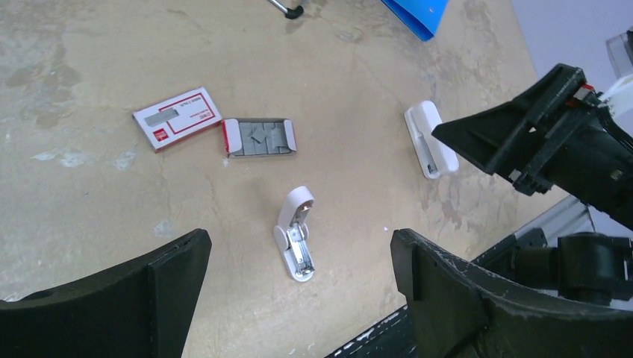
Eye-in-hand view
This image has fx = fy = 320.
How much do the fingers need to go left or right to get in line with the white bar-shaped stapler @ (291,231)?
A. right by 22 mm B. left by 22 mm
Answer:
B
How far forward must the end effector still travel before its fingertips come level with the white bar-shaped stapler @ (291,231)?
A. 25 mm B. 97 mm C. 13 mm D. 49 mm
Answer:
B
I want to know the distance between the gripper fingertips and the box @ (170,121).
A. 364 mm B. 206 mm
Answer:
B
